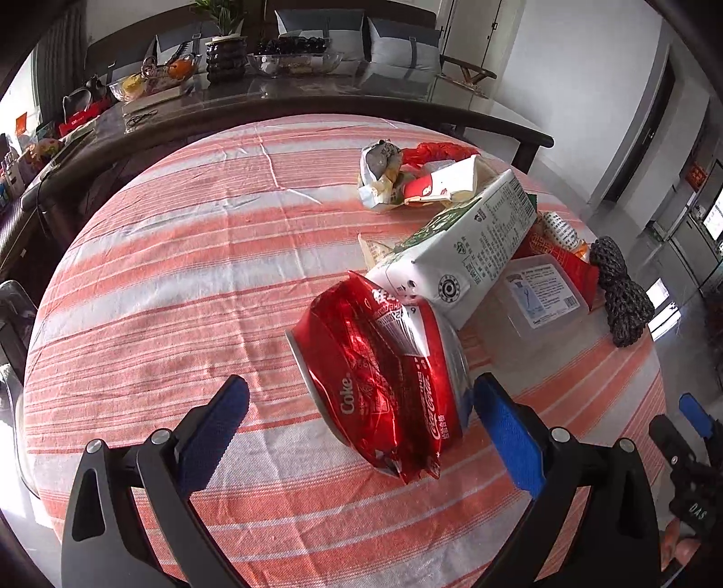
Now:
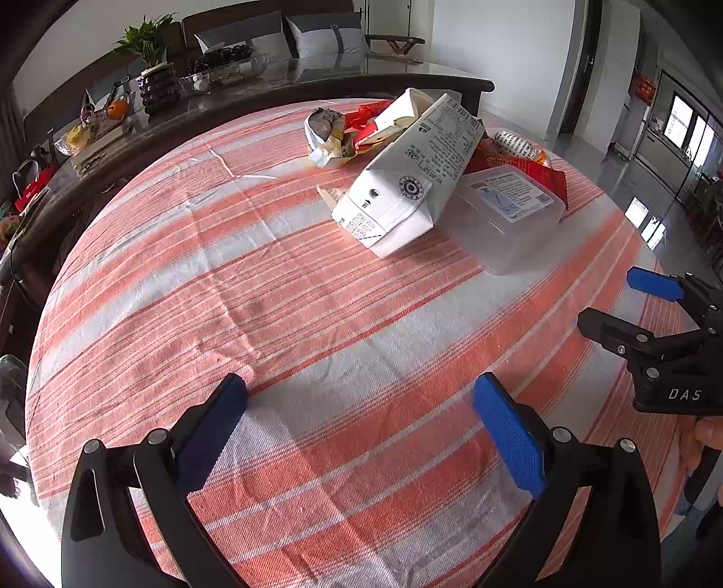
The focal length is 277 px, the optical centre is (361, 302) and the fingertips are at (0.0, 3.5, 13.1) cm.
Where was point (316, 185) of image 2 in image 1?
[357, 224]
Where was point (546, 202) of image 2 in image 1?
[572, 306]
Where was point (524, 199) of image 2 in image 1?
[553, 301]
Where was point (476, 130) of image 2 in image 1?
[528, 219]
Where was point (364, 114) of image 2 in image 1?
[422, 154]
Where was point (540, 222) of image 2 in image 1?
[560, 327]
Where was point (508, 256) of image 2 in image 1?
[520, 355]
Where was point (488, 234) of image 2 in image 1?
[506, 329]
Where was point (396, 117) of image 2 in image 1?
[454, 190]
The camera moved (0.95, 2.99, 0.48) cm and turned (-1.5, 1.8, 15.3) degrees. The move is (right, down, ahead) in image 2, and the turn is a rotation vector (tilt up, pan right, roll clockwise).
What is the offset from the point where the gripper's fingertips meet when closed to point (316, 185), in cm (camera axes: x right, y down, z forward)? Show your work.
Match in image 1: (357, 224)
Lens distortion: too large to triangulate
Estimated depth: about 20.3 cm
Right of the camera: about -3.5 cm
Down from the camera: about -9.2 cm
Offset = (right, down, depth) - fingertips = (-3.5, -9.2, 20.3) - (0.0, 3.5, 13.1) = (-3.5, -12.7, 7.2) cm
Between the fingers? no
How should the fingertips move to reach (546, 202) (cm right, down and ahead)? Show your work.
Match in image 1: (572, 306)
Lens distortion: too large to triangulate
Estimated depth: about 15.0 cm
Right of the camera: about 12.8 cm
Down from the camera: about -6.9 cm
Offset = (right, down, depth) - fingertips = (12.8, -6.9, 15.0) - (0.0, 3.5, 13.1) = (12.8, -10.4, 1.9) cm
Between the fingers? no
